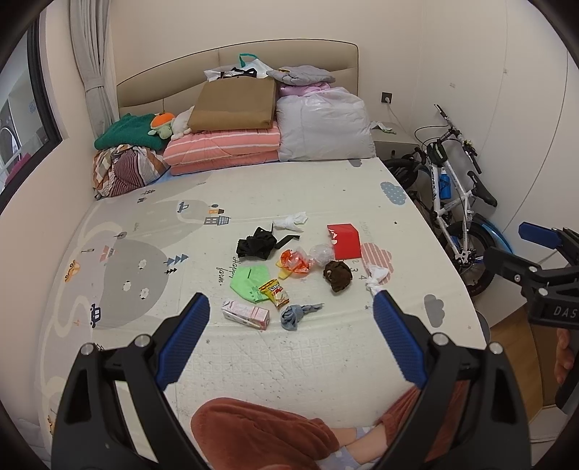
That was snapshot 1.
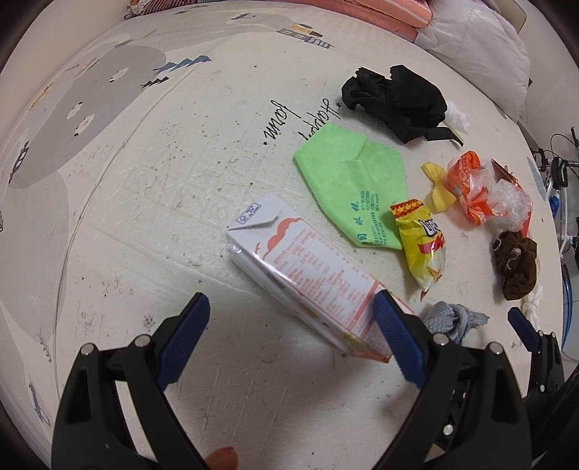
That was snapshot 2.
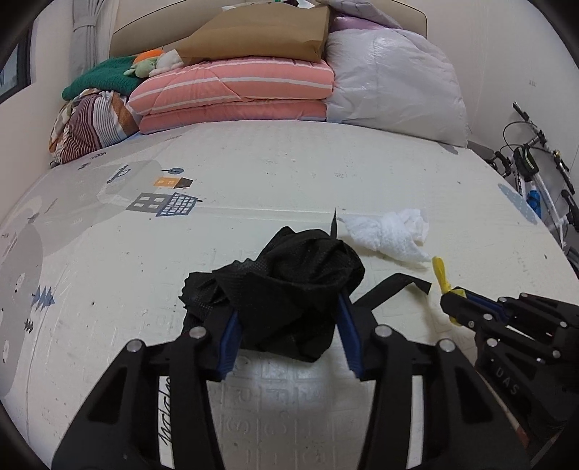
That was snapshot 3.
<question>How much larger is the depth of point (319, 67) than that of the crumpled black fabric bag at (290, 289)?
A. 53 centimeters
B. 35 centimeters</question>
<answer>B.</answer>
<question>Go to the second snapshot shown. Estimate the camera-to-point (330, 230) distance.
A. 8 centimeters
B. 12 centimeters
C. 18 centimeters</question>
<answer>C.</answer>
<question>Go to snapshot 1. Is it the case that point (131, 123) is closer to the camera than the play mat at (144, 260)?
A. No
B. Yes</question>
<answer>A.</answer>
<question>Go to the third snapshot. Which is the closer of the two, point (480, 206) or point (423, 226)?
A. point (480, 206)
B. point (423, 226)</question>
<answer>B.</answer>
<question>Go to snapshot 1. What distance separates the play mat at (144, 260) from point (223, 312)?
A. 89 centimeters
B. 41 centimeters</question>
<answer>B.</answer>
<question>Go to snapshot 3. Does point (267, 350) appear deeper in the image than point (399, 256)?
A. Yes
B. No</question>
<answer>B.</answer>
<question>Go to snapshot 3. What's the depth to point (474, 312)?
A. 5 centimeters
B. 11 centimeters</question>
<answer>B.</answer>
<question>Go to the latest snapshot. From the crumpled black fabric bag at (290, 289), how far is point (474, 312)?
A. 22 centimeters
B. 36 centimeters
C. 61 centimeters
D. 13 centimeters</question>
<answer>D.</answer>
